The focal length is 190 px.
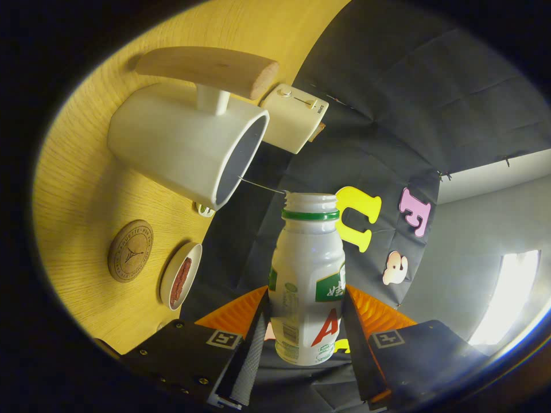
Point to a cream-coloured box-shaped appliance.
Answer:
(294, 117)

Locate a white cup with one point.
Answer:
(183, 143)

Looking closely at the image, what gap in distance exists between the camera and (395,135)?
3.278 feet

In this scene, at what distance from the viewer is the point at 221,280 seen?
30.60 inches

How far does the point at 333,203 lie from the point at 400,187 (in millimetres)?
1251

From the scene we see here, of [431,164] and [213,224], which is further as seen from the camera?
[431,164]

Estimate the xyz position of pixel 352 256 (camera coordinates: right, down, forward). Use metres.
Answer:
(0.404, 0.308, 0.908)

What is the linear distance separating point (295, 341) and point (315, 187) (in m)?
0.881

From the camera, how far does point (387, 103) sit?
0.785 m

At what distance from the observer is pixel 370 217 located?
97.5cm

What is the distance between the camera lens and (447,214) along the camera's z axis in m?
1.820

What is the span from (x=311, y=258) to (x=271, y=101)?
56.3cm

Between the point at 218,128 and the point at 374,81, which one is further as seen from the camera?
the point at 374,81

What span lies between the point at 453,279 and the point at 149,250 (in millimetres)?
2667

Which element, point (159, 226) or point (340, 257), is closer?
point (340, 257)

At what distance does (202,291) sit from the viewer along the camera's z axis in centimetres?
75.3

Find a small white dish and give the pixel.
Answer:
[180, 275]

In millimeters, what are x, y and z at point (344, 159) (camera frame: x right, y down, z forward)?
(383, -311, 989)

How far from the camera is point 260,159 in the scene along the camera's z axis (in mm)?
905

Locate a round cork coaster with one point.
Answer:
(130, 250)

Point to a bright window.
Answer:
(511, 292)

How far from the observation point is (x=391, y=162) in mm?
1070

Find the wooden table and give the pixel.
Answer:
(80,189)
